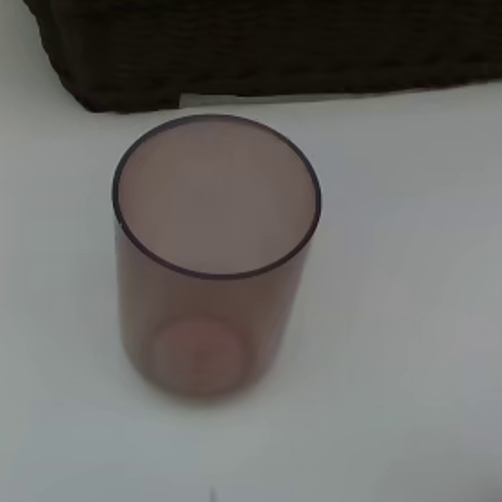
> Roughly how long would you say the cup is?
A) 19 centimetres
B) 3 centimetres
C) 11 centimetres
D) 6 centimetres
C
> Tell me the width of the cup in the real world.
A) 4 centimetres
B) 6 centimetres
B
